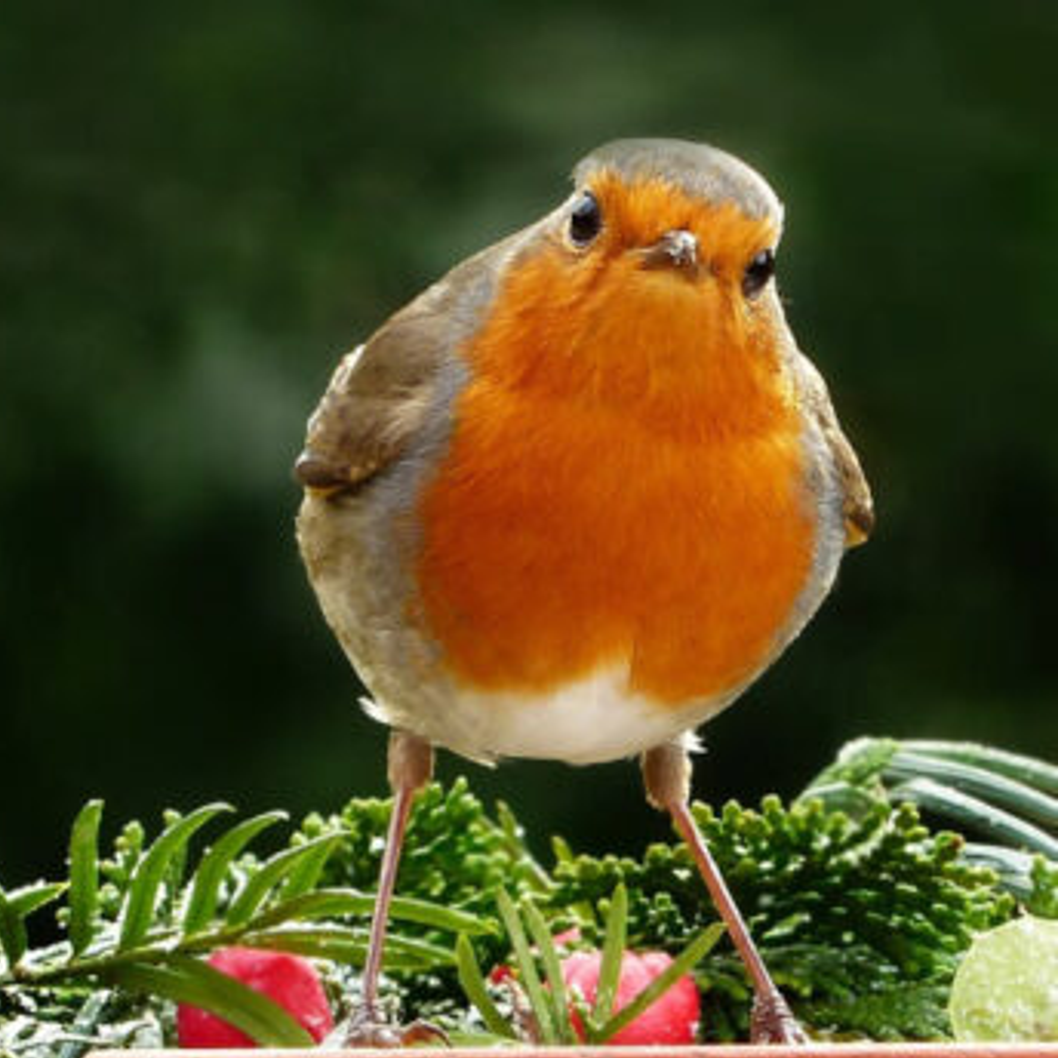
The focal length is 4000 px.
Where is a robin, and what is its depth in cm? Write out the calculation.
Location: (579, 496)
Edges: (395, 1038), (678, 146)
Apparent size = √((678 − 395)² + (1038 − 146)²) = 936 px
Real size ≈ 11.5 cm
Depth = focal length × real size / apparent size = 4000 × 11.5 / 936 = 49.1 cm
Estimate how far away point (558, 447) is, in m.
0.487
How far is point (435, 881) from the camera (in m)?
0.468
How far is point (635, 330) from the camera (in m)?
0.483
